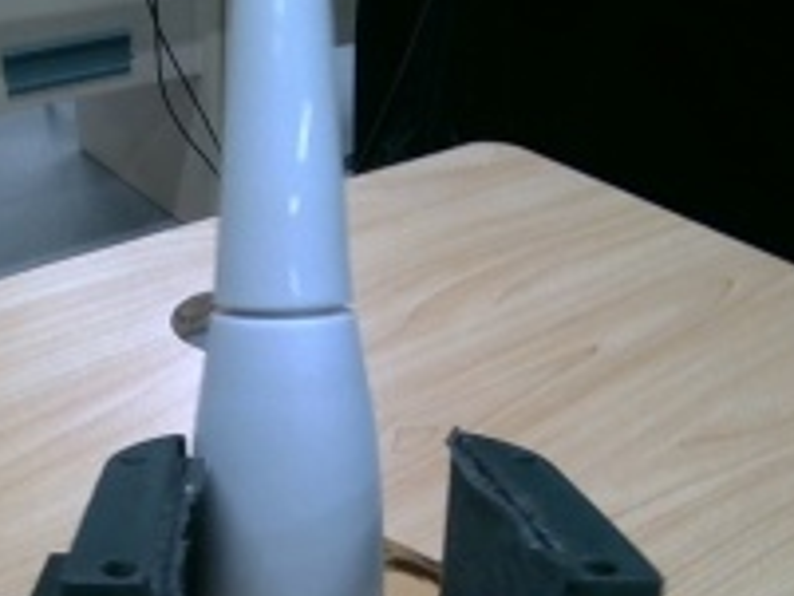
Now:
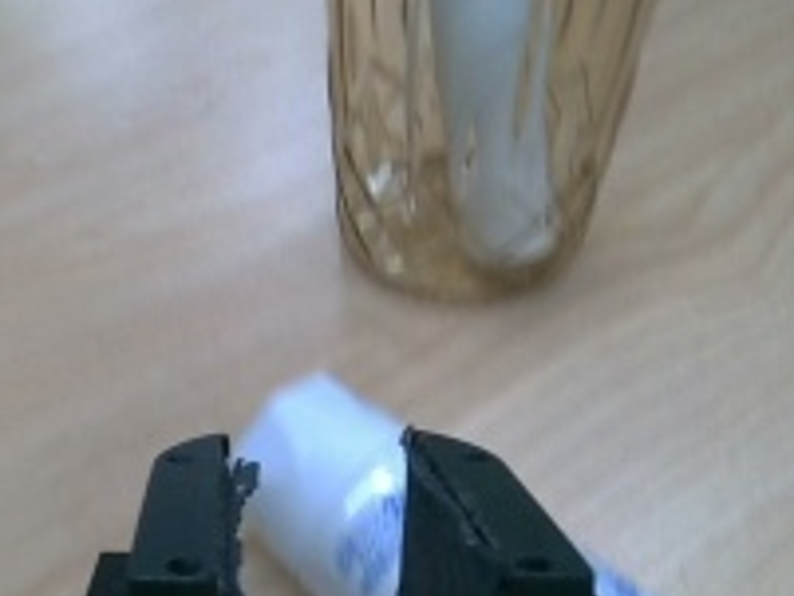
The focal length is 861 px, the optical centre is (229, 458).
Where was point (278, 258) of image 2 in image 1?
out of view
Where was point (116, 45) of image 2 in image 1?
out of view
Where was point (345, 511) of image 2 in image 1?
out of view
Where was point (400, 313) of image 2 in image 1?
out of view
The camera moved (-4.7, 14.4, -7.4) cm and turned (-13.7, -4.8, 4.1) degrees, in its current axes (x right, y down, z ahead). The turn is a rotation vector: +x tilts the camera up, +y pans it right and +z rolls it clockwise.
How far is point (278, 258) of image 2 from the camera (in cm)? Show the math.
In image 1: out of view, so can't triangulate
Estimated depth ≈ 25.8 cm
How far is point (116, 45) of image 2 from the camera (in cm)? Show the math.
In image 1: out of view, so can't triangulate
Estimated depth ≈ 33.7 cm
